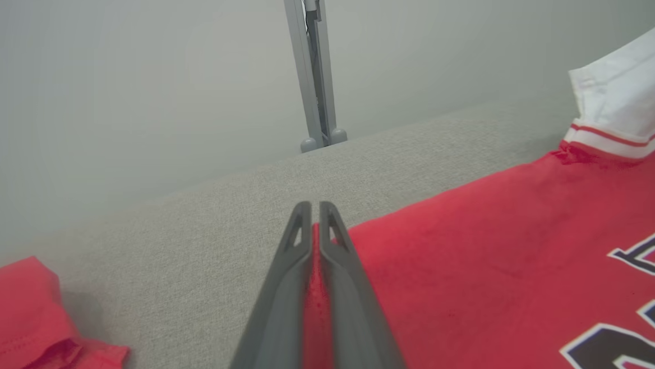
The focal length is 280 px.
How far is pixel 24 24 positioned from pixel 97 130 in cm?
19.6

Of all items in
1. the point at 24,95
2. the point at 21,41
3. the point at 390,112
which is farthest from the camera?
the point at 390,112

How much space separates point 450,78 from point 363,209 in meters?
0.574

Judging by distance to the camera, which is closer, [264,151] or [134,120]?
[134,120]

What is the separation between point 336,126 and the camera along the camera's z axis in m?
0.669

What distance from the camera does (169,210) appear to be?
304mm

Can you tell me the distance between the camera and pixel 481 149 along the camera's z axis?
30.3cm

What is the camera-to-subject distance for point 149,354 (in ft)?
0.576

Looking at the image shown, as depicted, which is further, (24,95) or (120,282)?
(24,95)

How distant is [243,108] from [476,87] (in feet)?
1.929

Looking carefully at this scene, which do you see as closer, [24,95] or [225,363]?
[225,363]

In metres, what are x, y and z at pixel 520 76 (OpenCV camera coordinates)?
(0.515, -0.288, 0.732)

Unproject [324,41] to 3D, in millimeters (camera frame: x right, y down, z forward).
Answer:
(-6, -286, 544)

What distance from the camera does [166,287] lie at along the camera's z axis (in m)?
0.215

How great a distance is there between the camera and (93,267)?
24.6 centimetres

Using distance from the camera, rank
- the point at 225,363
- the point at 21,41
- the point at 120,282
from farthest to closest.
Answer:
the point at 21,41 → the point at 120,282 → the point at 225,363

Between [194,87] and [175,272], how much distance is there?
0.408 m

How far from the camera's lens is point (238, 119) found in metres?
0.578

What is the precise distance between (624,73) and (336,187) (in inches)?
10.12

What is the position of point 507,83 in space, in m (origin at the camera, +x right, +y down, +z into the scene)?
(0.479, -0.267, 0.734)

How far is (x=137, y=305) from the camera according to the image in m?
0.206

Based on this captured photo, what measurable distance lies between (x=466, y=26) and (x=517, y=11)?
0.449 ft

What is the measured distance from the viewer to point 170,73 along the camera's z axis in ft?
1.602
